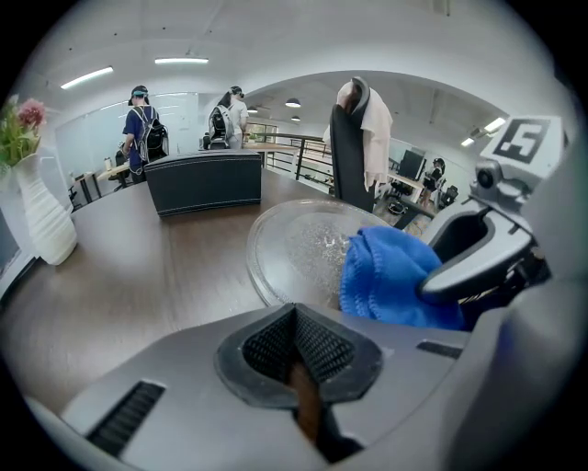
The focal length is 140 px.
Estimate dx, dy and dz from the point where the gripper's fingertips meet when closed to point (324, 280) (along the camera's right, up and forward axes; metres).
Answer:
(0.026, 0.004, 0.036)

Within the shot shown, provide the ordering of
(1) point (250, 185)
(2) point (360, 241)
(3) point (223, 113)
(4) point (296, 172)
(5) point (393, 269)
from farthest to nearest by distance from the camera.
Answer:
1. (4) point (296, 172)
2. (3) point (223, 113)
3. (1) point (250, 185)
4. (2) point (360, 241)
5. (5) point (393, 269)

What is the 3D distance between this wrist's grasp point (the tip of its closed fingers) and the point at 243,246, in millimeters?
108

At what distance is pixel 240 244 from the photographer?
0.18 m

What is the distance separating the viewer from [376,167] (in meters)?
0.52

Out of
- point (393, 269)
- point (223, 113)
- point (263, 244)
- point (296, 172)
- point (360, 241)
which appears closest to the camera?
point (393, 269)

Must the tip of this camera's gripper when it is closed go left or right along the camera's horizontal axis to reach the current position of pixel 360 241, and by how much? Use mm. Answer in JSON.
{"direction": "right", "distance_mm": 48}

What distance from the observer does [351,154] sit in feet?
1.36

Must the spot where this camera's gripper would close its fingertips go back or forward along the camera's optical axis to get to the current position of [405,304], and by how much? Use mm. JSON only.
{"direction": "back", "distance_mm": 20}

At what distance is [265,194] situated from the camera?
1.054 ft

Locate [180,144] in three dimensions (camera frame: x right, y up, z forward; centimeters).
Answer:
(-316.8, 254.2, 282.8)

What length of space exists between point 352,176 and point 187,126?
15.931ft

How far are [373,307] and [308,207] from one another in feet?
0.71

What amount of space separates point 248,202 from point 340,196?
302 millimetres

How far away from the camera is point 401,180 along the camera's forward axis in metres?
2.03

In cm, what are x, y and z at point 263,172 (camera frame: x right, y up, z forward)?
(-11.5, 24.0, 49.6)

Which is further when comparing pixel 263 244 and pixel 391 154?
pixel 391 154

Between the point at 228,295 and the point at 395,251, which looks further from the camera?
the point at 228,295

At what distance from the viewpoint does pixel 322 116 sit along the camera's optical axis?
3526 millimetres

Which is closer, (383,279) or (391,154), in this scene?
(383,279)

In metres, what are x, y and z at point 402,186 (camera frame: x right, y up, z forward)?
(2.630, 1.183, 2.729)

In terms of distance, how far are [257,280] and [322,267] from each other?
0.247ft

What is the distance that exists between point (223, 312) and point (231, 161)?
0.734ft

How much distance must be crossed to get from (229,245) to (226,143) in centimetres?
200.8

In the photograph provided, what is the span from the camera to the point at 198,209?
229 millimetres

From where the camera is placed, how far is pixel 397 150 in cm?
332.4

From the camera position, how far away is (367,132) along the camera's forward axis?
412 millimetres
